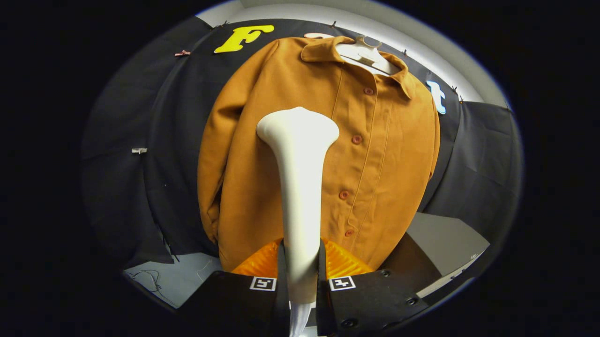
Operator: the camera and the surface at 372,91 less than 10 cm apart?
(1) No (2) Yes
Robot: (1)
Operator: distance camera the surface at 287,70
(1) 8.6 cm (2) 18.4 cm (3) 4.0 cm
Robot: (2)
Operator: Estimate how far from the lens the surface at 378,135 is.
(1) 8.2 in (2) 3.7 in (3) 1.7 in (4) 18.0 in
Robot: (1)
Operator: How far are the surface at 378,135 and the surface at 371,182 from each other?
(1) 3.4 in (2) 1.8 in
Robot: (1)
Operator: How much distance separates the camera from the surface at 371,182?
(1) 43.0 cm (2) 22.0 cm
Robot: (2)
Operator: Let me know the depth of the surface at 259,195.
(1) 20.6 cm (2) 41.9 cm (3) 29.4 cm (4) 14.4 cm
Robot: (1)
